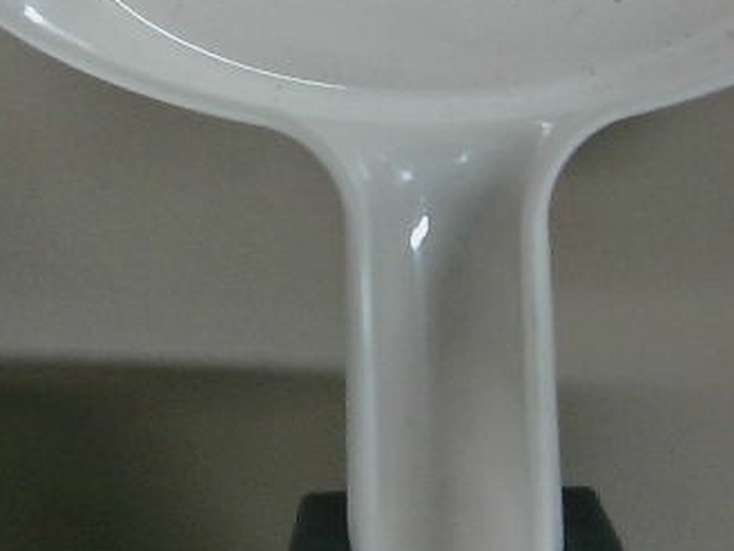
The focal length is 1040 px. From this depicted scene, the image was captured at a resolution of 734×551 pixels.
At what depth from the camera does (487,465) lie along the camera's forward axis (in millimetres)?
160

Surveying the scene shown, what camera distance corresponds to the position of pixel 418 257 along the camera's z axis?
0.548 feet

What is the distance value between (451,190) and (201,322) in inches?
3.71

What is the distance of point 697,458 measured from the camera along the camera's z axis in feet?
0.798

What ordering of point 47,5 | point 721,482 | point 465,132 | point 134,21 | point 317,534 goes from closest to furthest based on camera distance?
point 317,534 → point 465,132 → point 47,5 → point 134,21 → point 721,482

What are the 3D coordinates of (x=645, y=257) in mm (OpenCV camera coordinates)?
(64, -4, 238)

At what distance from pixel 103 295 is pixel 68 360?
18 mm

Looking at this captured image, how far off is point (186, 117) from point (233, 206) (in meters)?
0.023

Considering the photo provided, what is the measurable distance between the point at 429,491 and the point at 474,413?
14 mm

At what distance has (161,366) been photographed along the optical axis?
24.6 centimetres

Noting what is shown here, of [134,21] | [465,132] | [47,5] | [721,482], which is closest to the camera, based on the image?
[465,132]

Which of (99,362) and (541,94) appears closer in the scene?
(541,94)

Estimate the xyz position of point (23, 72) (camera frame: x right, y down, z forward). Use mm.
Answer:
(-80, -47, 238)

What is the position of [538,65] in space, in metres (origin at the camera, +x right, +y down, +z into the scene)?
(0.038, -0.046, 0.227)

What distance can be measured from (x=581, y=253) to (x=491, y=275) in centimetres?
7.8

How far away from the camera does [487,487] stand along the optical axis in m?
0.159

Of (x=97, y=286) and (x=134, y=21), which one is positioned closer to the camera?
(x=134, y=21)

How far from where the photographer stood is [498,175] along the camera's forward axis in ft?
0.556

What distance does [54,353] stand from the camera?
0.246 meters

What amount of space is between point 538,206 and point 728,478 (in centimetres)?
11.1

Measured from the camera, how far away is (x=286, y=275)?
242 mm

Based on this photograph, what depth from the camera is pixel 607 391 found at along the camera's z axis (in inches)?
9.53
